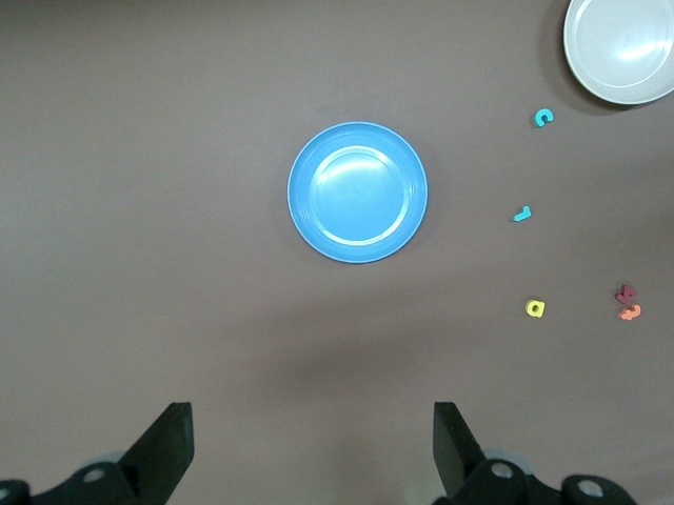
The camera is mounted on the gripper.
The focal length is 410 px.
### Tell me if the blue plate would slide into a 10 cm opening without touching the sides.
No.

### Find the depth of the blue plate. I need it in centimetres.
59 cm.

